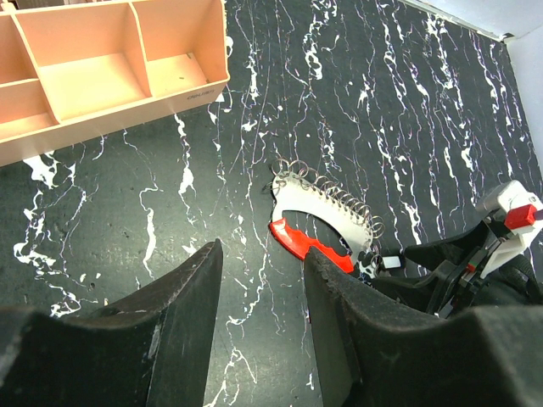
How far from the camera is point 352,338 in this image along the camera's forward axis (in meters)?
0.064

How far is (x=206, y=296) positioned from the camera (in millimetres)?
111

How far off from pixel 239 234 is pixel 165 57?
0.667 ft

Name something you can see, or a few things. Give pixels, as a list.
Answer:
- keyring [328, 205]

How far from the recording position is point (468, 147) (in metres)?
0.570

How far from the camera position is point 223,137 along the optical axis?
0.365m

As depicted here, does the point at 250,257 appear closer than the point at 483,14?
Yes

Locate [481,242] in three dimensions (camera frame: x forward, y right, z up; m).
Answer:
(0.329, 0.216, -0.037)

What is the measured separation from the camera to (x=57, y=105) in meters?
0.276

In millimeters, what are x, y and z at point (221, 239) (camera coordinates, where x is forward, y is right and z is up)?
(337, -44, -34)

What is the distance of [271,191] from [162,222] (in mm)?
124

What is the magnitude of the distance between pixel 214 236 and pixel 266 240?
0.059 meters

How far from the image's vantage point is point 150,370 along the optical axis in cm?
6.1

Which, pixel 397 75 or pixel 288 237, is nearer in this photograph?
pixel 288 237

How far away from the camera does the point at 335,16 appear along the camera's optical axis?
49.5cm

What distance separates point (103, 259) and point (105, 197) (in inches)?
2.21

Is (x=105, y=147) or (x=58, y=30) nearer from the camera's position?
(x=58, y=30)

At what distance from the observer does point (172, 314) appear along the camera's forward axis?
73 mm
